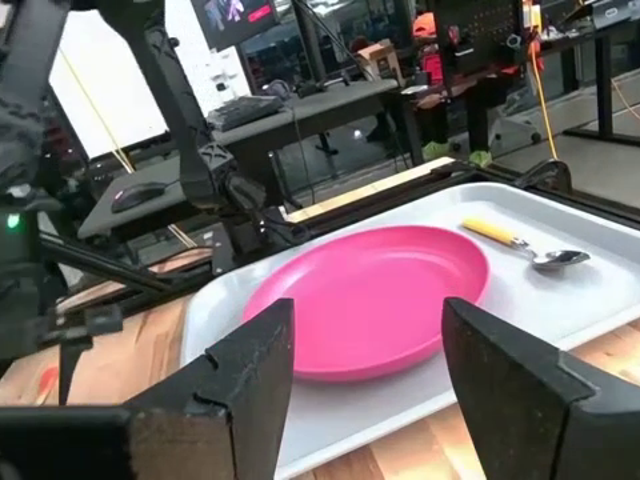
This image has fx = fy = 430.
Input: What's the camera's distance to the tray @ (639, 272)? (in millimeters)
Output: I'd estimate 373 millimeters.
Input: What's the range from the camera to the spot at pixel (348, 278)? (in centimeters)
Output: Maybe 52.4 centimeters.
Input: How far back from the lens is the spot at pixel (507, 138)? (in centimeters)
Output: Somewhere near 322.5 centimeters.
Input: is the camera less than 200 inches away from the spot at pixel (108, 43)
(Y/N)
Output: Y
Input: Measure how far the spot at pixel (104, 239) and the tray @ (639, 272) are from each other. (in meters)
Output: Around 0.915 meters.
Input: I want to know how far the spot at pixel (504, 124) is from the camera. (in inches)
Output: 128.0 inches from the camera.
